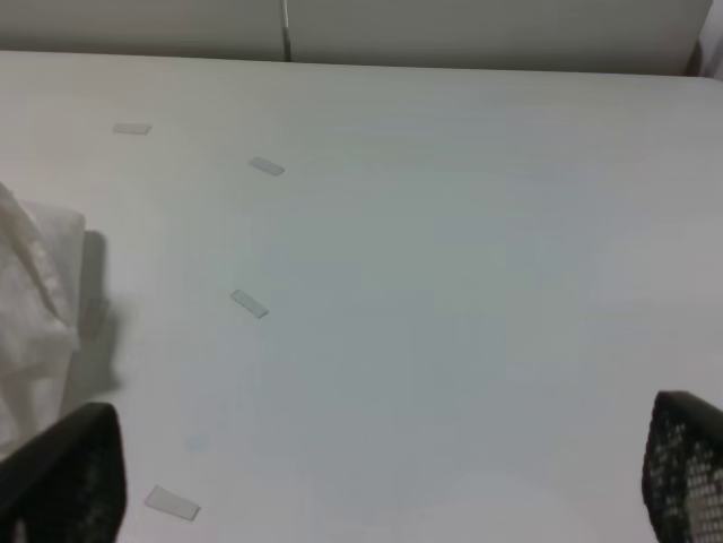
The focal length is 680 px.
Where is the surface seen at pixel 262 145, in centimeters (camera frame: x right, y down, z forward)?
(-7.9, -10.7, 55.9)

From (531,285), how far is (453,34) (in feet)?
1.094

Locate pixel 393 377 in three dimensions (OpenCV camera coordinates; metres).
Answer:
(0.019, 0.056, 0.378)

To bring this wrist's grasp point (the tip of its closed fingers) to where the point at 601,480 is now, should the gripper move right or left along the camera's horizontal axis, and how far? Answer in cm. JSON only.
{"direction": "right", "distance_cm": 11.3}

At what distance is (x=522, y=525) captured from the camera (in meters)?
0.315

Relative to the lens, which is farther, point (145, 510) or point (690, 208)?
point (690, 208)

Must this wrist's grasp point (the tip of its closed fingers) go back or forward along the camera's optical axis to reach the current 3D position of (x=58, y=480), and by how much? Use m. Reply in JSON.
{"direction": "back", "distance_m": 0.024}

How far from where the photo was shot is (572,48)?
67.1 cm

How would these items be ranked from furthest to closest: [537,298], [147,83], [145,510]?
[147,83]
[537,298]
[145,510]

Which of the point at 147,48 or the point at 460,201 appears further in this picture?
the point at 147,48

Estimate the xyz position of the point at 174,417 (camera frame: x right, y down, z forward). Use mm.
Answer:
(-96, 74, 357)

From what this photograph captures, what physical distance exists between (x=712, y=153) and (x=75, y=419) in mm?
572

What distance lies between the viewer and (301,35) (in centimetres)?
67.6

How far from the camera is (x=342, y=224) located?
0.482 meters

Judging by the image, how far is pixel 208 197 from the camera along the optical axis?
1.648 feet

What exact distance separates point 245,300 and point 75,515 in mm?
323

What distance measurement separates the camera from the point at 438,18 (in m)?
0.657

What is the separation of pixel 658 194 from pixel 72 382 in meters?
0.422

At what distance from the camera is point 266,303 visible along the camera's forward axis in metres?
0.421

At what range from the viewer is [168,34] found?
0.685 meters

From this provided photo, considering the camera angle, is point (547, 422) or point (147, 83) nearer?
point (547, 422)

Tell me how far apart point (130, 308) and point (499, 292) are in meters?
0.229

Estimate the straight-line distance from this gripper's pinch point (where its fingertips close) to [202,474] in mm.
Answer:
237

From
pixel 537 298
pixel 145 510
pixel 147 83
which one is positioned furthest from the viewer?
pixel 147 83

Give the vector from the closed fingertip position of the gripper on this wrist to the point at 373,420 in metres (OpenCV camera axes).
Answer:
(0.003, 0.045, 0.237)

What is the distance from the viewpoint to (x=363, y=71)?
0.655 m

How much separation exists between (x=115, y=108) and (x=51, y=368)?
0.333 metres
